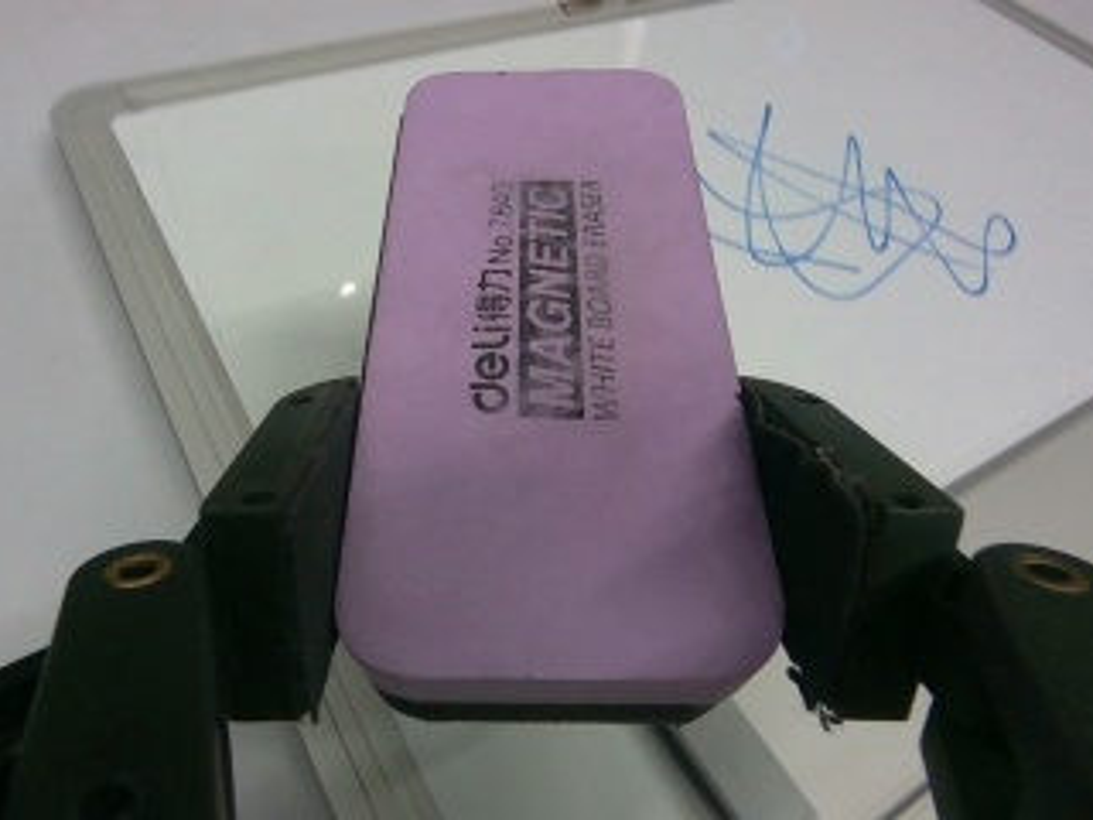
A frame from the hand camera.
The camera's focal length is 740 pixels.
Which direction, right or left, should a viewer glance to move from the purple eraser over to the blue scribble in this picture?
right
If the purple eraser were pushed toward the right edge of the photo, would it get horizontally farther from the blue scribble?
no
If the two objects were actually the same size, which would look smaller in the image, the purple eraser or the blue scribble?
the blue scribble
